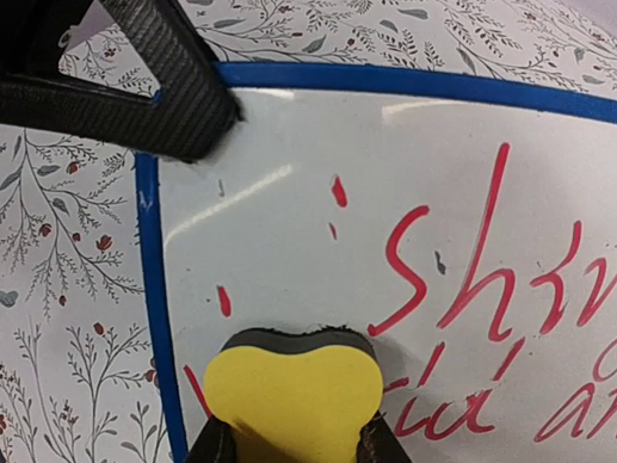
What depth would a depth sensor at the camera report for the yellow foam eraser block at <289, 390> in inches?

The camera sees the yellow foam eraser block at <289, 390> at a depth of 3 in.

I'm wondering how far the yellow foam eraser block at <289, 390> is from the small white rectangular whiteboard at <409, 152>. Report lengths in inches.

The 3D distance between the small white rectangular whiteboard at <409, 152> and the yellow foam eraser block at <289, 390> comes to 2 in.

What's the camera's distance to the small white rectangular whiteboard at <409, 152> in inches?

Seen from the camera, the small white rectangular whiteboard at <409, 152> lies at a depth of 3 in.

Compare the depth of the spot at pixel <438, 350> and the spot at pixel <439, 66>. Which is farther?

Out of the spot at pixel <438, 350> and the spot at pixel <439, 66>, the one further from the camera is the spot at pixel <439, 66>.

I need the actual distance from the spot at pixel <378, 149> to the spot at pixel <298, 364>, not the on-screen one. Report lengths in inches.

Measured point to point, the spot at pixel <378, 149> and the spot at pixel <298, 364> are 2 in apart.

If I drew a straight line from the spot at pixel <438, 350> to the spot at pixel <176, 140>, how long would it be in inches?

The distance from the spot at pixel <438, 350> to the spot at pixel <176, 140> is 3 in.

